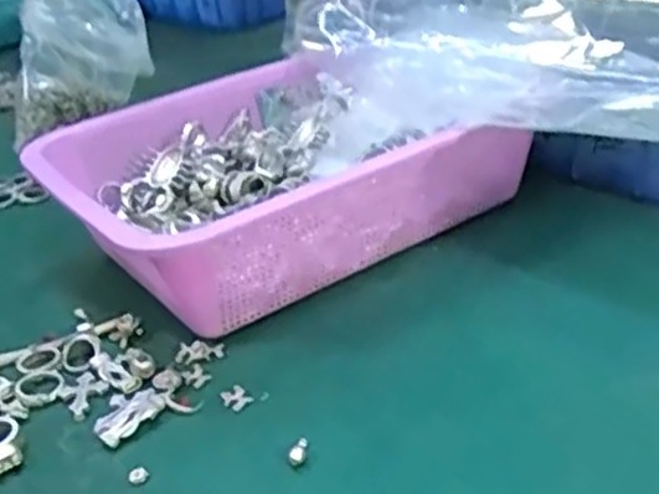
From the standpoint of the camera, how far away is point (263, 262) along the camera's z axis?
1.390 feet

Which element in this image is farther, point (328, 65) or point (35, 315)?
point (328, 65)

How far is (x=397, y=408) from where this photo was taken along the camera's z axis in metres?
0.38

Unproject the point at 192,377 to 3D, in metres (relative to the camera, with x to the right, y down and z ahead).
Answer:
(-0.070, 0.067, 0.412)

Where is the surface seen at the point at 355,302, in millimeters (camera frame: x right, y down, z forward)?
(15, 32, 459)

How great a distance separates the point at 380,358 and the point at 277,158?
0.20 meters

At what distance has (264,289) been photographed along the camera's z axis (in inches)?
17.18

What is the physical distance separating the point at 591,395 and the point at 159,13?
984 mm

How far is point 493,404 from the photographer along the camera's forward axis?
1.213 feet

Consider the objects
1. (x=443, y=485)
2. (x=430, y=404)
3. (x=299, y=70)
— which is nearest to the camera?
(x=443, y=485)

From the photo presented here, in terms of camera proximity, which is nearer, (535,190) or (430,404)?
(430,404)

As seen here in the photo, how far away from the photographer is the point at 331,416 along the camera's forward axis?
0.38 metres

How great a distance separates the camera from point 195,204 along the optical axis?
541mm

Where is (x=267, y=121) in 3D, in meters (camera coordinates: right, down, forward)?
(-0.047, -0.095, 0.604)

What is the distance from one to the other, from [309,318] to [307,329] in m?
0.01

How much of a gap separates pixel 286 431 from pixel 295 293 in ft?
0.35

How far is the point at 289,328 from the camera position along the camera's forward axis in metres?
0.45

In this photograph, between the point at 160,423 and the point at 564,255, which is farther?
the point at 564,255

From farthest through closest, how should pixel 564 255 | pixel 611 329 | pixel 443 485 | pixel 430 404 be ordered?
1. pixel 564 255
2. pixel 611 329
3. pixel 430 404
4. pixel 443 485

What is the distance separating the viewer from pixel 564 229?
0.51 m

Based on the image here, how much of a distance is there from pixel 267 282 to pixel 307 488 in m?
0.13

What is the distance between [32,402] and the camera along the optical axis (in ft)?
1.34

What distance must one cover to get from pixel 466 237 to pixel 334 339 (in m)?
0.13
